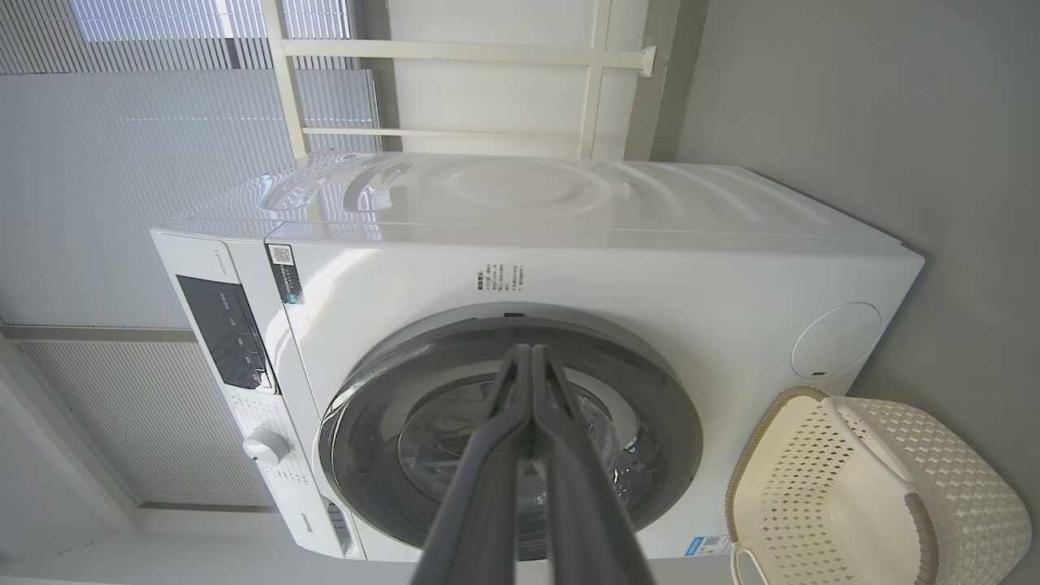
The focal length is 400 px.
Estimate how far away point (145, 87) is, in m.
1.001
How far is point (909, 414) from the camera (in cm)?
37.7
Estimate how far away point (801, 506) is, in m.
0.523
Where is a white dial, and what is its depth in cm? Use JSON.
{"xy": [266, 445], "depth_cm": 49.7}
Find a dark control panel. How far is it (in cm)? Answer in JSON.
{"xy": [227, 329], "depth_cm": 42.1}
